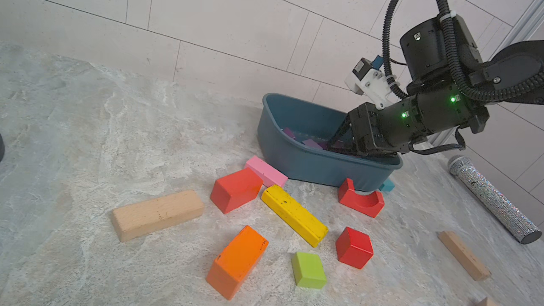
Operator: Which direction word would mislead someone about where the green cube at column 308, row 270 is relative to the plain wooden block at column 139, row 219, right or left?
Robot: Left.
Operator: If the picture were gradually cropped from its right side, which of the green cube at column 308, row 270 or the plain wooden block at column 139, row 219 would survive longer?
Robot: The plain wooden block.
